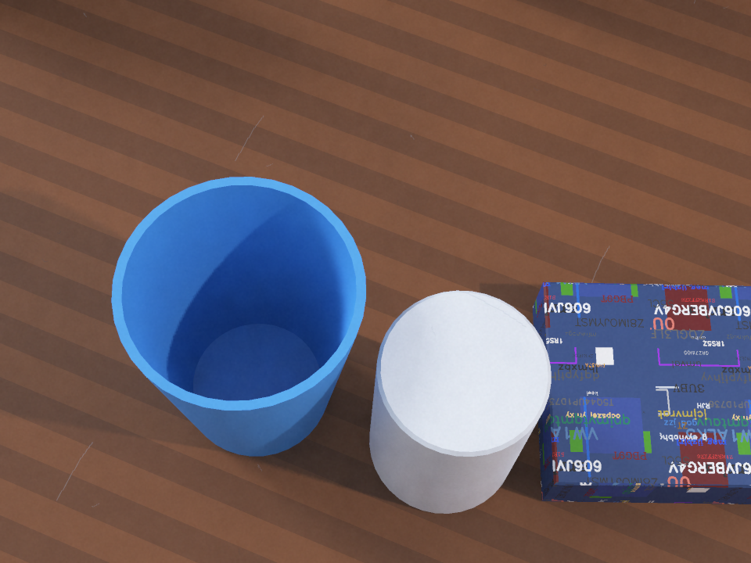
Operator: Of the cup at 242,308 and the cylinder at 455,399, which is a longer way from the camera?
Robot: My answer is the cup.
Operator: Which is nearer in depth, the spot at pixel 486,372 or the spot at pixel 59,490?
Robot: The spot at pixel 486,372, it seems.
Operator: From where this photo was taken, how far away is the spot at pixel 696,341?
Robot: The camera is 17.0 in from the spot at pixel 696,341.
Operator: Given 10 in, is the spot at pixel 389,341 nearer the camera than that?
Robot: No
